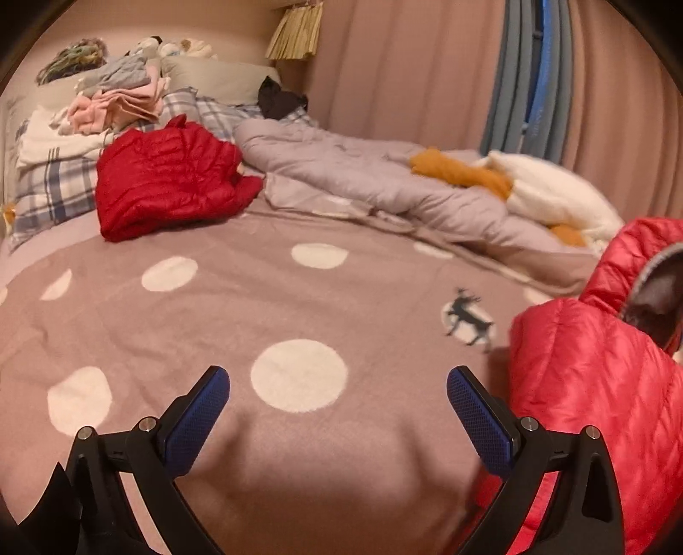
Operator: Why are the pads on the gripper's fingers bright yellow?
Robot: The pads on the gripper's fingers are blue, not yellow.
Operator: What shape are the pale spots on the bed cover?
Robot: Round, like circles
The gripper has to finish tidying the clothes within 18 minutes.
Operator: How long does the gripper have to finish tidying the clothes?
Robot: It has 18 minutes to finish tidying the clothes.
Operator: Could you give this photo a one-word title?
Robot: Bedroom
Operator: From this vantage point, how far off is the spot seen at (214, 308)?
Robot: I'd estimate 22.0cm.
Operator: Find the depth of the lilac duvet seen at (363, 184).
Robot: That's 51.7cm.
